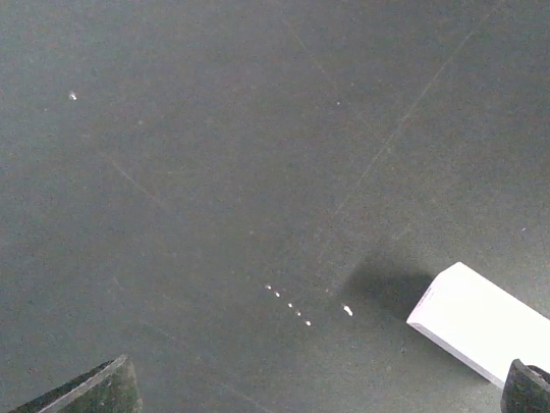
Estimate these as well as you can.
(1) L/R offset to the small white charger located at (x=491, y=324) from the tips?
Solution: Right: 6.2 centimeters
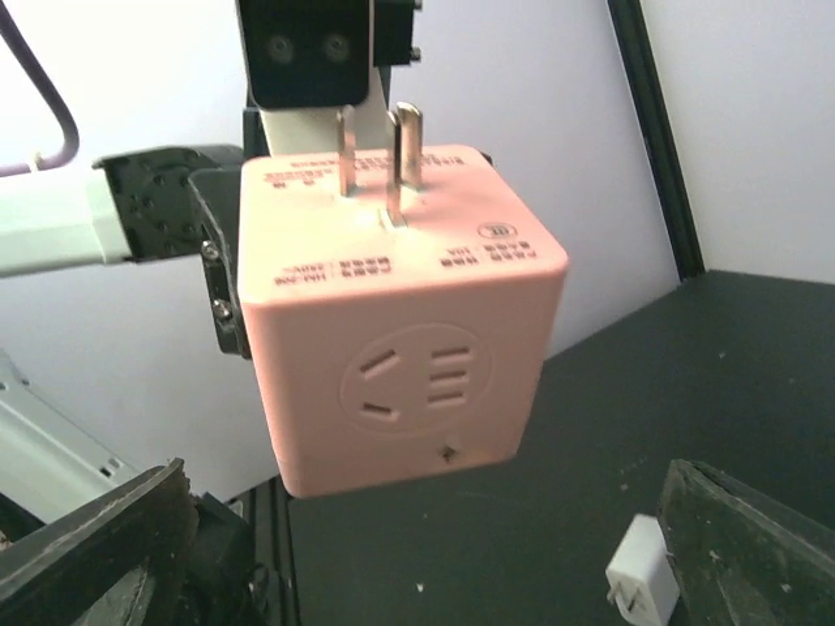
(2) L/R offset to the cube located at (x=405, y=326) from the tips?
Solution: Left: 0.4 centimeters
